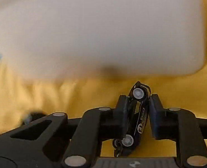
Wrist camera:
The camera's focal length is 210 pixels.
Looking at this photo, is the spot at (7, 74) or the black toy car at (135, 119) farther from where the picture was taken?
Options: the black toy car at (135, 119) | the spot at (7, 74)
the spot at (7, 74)
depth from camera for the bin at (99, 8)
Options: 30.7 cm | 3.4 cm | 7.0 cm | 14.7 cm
14.7 cm
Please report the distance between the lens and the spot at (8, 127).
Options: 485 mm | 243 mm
243 mm
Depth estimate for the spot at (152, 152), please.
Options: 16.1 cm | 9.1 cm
16.1 cm
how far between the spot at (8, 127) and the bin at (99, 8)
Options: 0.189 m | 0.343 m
0.189 m
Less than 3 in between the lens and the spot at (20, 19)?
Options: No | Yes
No
